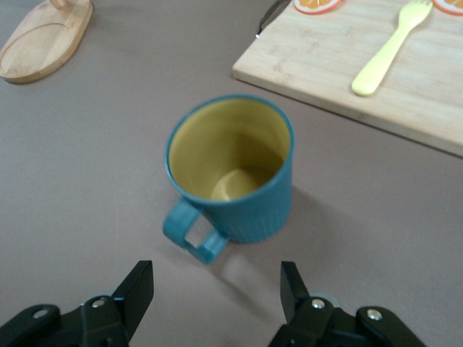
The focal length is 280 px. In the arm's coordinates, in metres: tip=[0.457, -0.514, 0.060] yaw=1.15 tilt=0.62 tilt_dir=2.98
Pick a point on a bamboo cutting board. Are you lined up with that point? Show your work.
Bamboo cutting board: at (340, 69)
Spot straight below the gripper: (236, 295)
Offset right in the picture ~ 0.117 m
Offset up in the picture ~ 0.213 m
Picture right, in the arm's axes = (cos(yaw), sin(yaw)) = (cos(1.15), sin(1.15)) = (0.408, 0.913)
Picture up, in the arm's axes = (-sin(yaw), cos(yaw)) = (-0.913, 0.408)
Move = offset right * picture right + offset up * picture up = 0.117 * (0.408, 0.913) + 0.213 * (-0.913, 0.408) = (-0.147, 0.194) m
New position = tip + move = (0.457, -0.514) + (-0.147, 0.194) = (0.310, -0.320) m
Length of the move = sqrt((-0.147)**2 + 0.194**2) = 0.243 m
Lined up (within 0.02 m)? 0.243 >= 0.02, so no
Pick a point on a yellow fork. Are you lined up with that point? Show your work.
Yellow fork: at (391, 50)
Spot straight below the gripper: (236, 295)
Offset right in the picture ~ 0.169 m
Offset up in the picture ~ 0.222 m
Picture right, in the arm's axes = (cos(yaw), sin(yaw)) = (cos(1.15), sin(1.15)) = (0.408, 0.913)
Picture up, in the arm's axes = (-sin(yaw), cos(yaw)) = (-0.913, 0.408)
Move = offset right * picture right + offset up * picture up = 0.169 * (0.408, 0.913) + 0.222 * (-0.913, 0.408) = (-0.134, 0.245) m
New position = tip + move = (0.457, -0.514) + (-0.134, 0.245) = (0.323, -0.269) m
Length of the move = sqrt((-0.134)**2 + 0.245**2) = 0.279 m
Lined up (within 0.02 m)? 0.279 >= 0.02, so no
